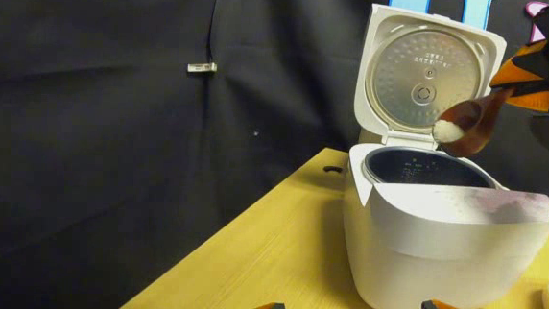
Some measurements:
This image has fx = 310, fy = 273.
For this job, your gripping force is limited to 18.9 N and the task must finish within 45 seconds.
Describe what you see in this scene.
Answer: A white rice cooker with its lid open stands on a yellow wooden table in front of a black cloth backdrop. At the right, an orange and black gripper holds a brown wooden spoon with something white in it above the cooker.
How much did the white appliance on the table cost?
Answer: Can't tell from a photo.
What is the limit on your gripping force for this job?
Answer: My gripping force is limited to 18.9 N.
Say the depth of the rice cooker at 449,240. (Unit: cm)
Answer: Around 24.2 cm
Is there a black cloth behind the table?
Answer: Yes, a black cloth hangs behind the table.
